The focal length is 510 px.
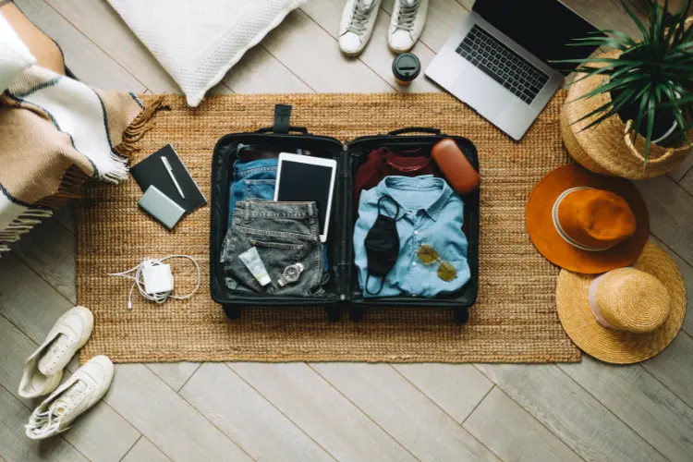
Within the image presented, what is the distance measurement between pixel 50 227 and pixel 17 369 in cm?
38

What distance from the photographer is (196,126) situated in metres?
1.35

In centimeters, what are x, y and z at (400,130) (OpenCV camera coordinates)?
(13, -25, 127)

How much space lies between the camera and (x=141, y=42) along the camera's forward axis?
135 cm

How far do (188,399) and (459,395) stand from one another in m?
0.71

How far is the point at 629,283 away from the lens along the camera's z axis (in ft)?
3.92

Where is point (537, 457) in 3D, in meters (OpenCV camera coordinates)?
(0.50, 0.59, 1.33)

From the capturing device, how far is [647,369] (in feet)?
4.41

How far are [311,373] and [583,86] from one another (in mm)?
970

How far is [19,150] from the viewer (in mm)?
1036

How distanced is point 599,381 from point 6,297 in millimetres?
1569

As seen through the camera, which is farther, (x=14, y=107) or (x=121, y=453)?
(x=121, y=453)

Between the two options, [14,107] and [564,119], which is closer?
[14,107]

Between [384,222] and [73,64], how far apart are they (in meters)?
0.93

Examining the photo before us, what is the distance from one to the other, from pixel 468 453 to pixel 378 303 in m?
0.49

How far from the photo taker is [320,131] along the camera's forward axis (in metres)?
1.35

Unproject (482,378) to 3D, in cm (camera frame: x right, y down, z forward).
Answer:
(36, 38, 134)

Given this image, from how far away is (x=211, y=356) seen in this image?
1.33 metres

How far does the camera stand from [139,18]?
1.31m

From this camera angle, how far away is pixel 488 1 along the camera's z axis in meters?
1.27

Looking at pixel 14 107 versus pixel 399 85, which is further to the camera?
pixel 399 85
